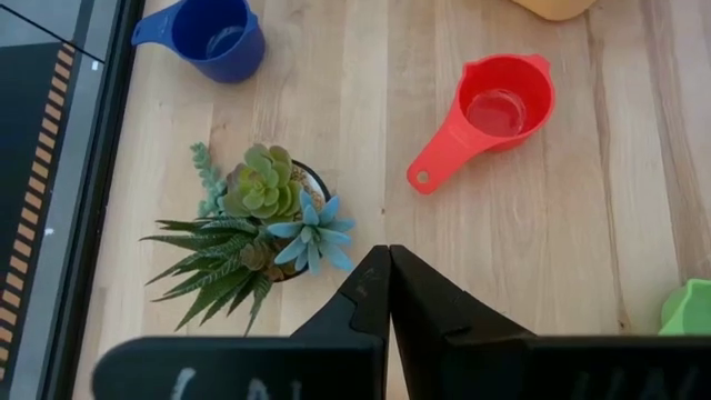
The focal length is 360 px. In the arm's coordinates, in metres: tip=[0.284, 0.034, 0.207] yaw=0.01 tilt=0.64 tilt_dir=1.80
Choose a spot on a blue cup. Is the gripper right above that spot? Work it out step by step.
Blue cup: at (208, 29)
Spot straight below the gripper: (410, 291)
Error right in the image ≈ -0.204 m
Error up in the image ≈ 0.274 m
Image right, in the arm's axes = (cos(yaw), sin(yaw)) = (cos(0.01), sin(0.01)) = (1.000, 0.010)
Image up, in the arm's axes = (-sin(yaw), cos(yaw)) = (-0.010, 1.000)
Move = error right * image right + error up * image up = -0.204 * (1.000, 0.010) + 0.274 * (-0.010, 1.000) = (-0.207, 0.272) m
New position = tip + move = (0.284, 0.034) + (-0.207, 0.272) = (0.077, 0.306) m
Distance to move = sqrt((-0.207)^2 + 0.272^2) = 0.342 m
Lined up (within 0.02 m)? 0.342 >= 0.02, so no
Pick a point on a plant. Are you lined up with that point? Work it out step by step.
Plant: at (317, 233)
Spot straight below the gripper: (410, 291)
Error right in the image ≈ -0.062 m
Error up in the image ≈ 0.037 m
Image right, in the arm's axes = (cos(yaw), sin(yaw)) = (cos(0.01), sin(0.01)) = (1.000, 0.010)
Image up, in the arm's axes = (-sin(yaw), cos(yaw)) = (-0.010, 1.000)
Move = error right * image right + error up * image up = -0.062 * (1.000, 0.010) + 0.037 * (-0.010, 1.000) = (-0.062, 0.036) m
New position = tip + move = (0.284, 0.034) + (-0.062, 0.036) = (0.222, 0.070) m
Distance to move = sqrt((-0.062)^2 + 0.036^2) = 0.072 m
Lined up (within 0.02 m)? 0.072 >= 0.02, so no
